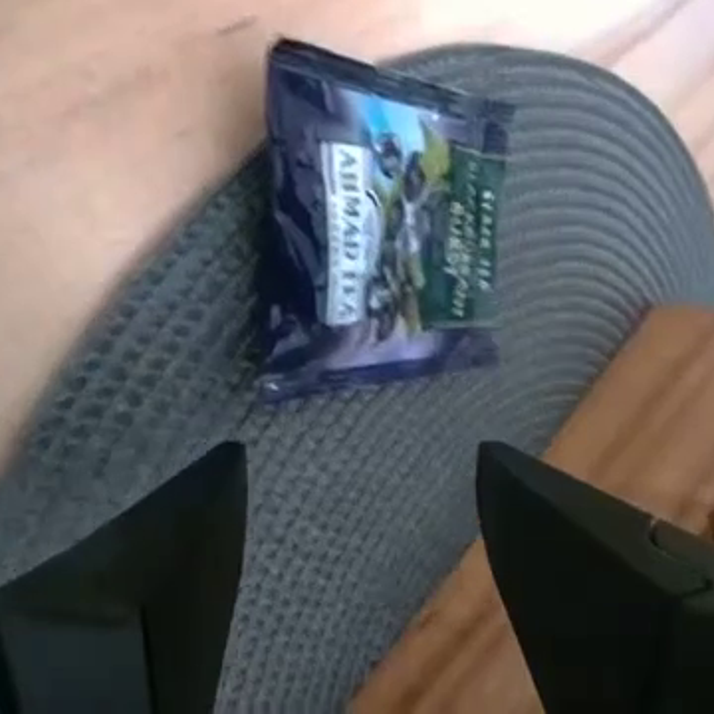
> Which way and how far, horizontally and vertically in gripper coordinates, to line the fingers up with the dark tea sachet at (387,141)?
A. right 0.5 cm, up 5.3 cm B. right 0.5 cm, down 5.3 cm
A
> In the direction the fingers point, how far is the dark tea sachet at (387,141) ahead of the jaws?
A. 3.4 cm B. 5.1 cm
A
